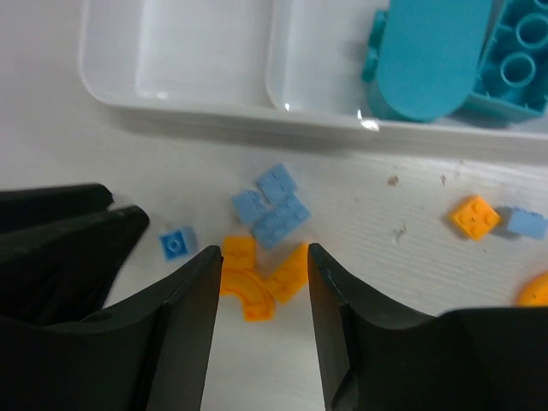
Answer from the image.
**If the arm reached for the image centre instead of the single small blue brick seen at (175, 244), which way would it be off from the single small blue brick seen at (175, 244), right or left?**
Right

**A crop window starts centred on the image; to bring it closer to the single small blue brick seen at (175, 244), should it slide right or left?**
Left

